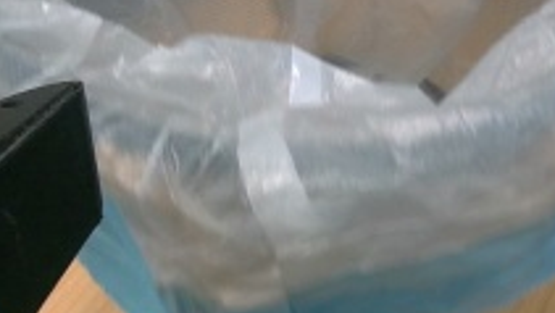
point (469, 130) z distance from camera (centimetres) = 11.1
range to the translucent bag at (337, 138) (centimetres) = 11.0
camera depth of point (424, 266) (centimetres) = 11.2
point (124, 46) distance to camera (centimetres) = 15.3
